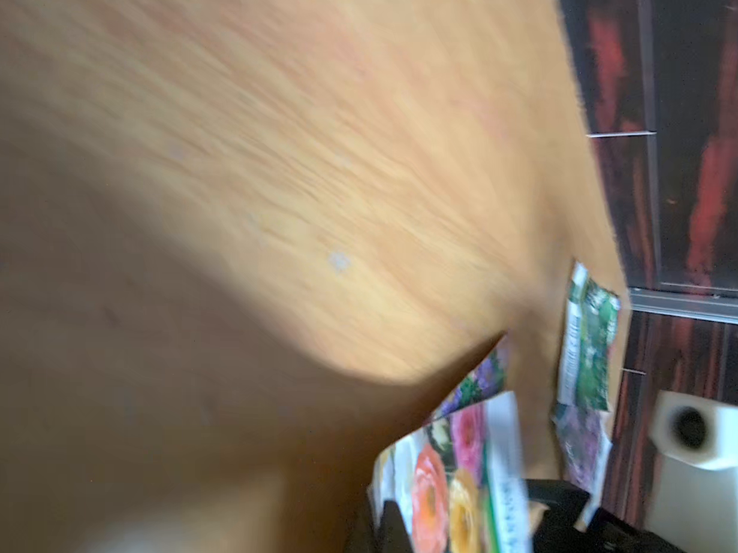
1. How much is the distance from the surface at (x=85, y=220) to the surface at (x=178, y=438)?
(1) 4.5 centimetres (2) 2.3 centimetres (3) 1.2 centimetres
1
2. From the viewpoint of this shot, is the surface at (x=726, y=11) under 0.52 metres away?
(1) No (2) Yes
2
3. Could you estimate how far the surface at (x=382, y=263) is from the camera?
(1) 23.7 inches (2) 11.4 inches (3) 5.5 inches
3
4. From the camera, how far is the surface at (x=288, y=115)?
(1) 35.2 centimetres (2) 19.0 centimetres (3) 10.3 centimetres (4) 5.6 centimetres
3
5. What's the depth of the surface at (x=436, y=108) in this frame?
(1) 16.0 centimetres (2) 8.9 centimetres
1
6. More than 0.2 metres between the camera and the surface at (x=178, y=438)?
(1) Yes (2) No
2
